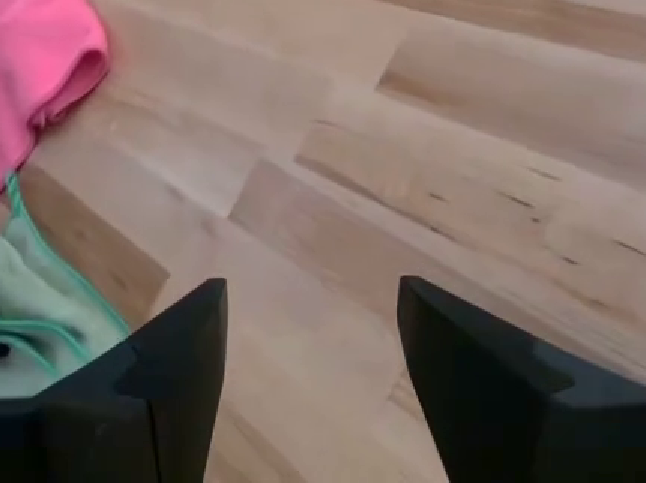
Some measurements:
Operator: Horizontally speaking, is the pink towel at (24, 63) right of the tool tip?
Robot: no
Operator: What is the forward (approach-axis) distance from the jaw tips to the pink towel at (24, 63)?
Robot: Looks like 275mm.
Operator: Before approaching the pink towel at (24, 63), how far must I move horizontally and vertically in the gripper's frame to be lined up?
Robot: Shift 191mm to the left and 35mm up.
